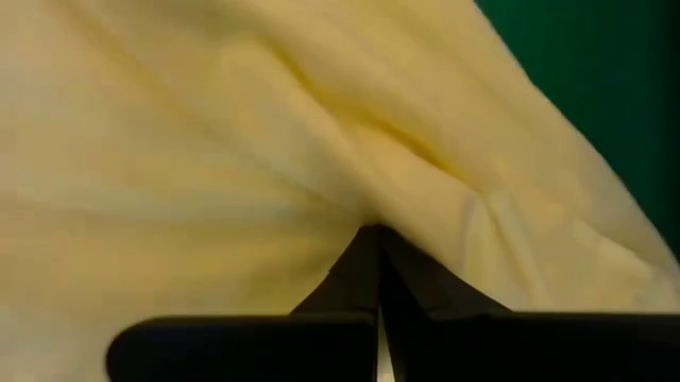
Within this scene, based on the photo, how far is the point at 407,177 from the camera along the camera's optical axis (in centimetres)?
11.7

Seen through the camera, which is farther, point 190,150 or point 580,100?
point 580,100

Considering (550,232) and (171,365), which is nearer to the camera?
(171,365)

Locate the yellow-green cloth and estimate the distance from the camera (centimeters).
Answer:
(213, 138), 10.5 centimeters

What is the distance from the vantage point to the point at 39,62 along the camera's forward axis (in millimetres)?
91

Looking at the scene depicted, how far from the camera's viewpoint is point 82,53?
9.5 cm

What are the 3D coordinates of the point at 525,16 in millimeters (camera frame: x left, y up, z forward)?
(-84, 79, 154)

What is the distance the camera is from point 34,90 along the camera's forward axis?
3.57 inches

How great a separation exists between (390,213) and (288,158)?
0.037 meters

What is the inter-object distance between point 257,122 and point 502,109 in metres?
0.099

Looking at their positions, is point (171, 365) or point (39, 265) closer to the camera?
point (171, 365)

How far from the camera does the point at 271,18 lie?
0.103 m

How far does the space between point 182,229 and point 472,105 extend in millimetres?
112

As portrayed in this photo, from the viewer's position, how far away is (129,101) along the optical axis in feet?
0.323

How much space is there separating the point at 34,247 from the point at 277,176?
69 millimetres

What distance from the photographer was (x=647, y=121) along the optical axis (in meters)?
0.190

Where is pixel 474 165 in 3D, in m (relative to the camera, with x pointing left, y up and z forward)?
(-0.051, 0.010, 0.129)

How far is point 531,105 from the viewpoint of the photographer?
0.146 meters
